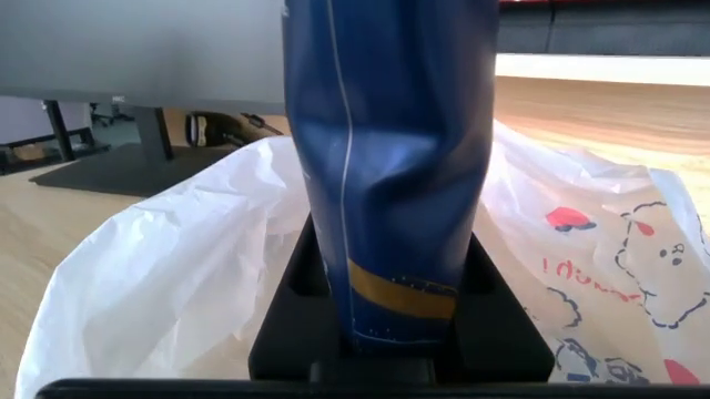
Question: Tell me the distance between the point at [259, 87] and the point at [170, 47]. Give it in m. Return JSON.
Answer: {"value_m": 0.141}

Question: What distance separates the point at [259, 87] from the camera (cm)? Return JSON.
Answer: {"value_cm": 46.5}

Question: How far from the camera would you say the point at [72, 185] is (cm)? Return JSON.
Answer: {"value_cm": 50.6}

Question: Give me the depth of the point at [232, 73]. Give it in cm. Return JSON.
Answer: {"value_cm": 47.1}

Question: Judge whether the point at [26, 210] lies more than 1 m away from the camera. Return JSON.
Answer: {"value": false}

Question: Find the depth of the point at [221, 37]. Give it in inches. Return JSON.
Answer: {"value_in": 18.4}

